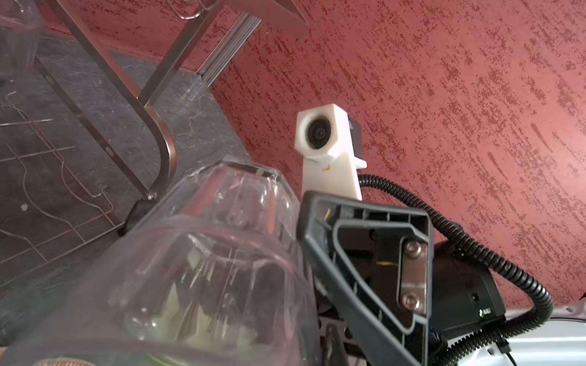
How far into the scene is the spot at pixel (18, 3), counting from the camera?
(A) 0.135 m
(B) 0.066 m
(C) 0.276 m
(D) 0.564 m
C
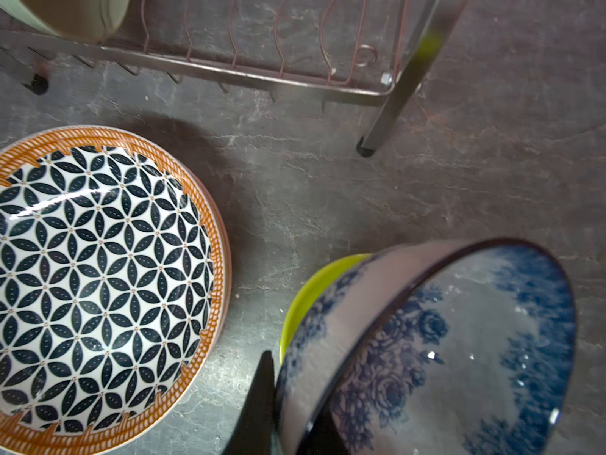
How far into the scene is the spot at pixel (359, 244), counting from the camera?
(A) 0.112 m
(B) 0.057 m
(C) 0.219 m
C
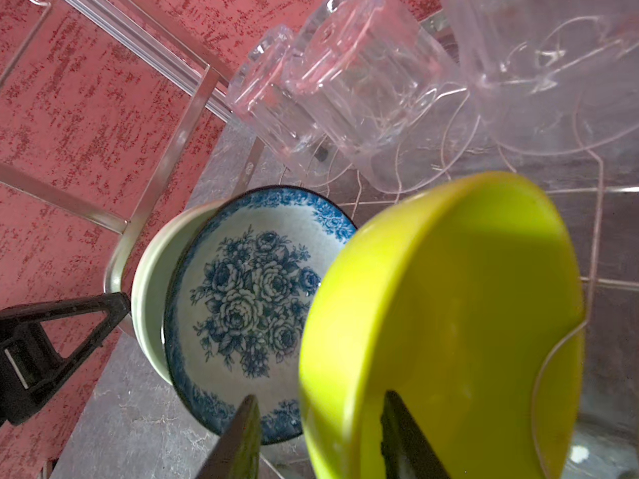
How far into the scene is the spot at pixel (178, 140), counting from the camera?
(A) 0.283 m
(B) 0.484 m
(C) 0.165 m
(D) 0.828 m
A
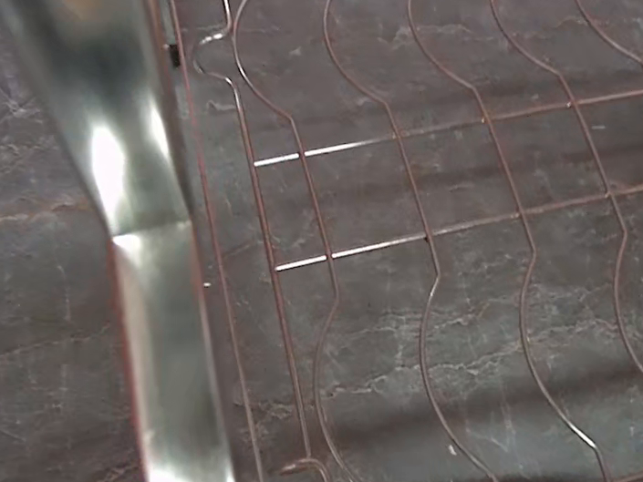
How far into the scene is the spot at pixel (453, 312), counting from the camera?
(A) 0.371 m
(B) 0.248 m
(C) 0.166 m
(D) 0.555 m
B
